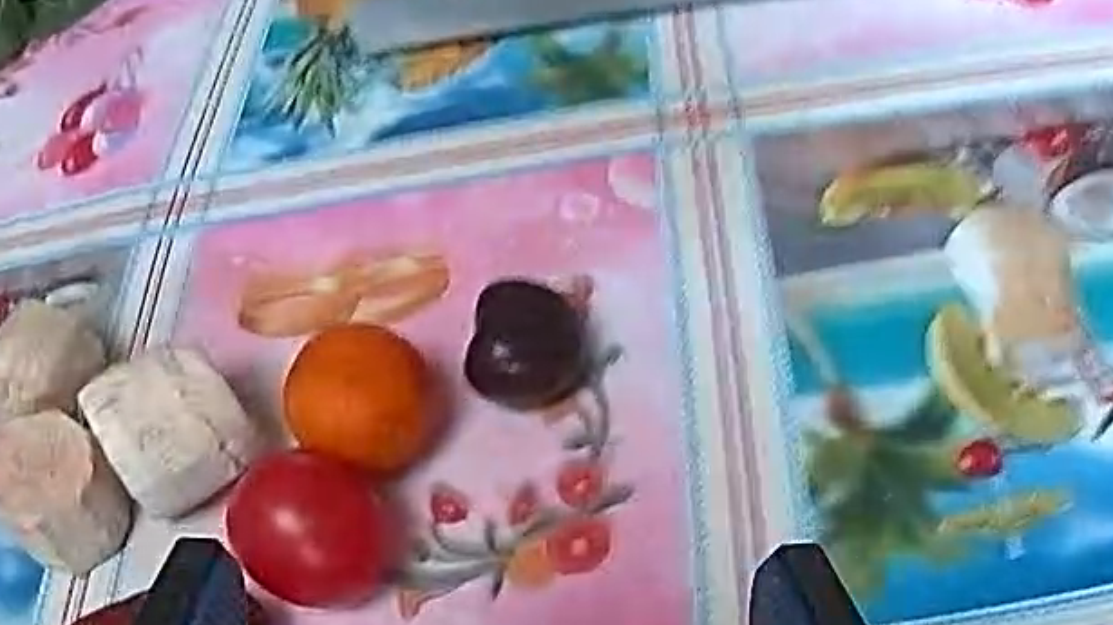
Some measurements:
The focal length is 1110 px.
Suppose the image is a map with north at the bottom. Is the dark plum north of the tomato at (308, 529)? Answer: no
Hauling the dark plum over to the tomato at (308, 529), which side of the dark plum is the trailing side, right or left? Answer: right
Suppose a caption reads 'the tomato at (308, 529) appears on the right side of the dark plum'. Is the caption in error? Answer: yes
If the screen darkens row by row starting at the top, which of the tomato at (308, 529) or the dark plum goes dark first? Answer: the dark plum
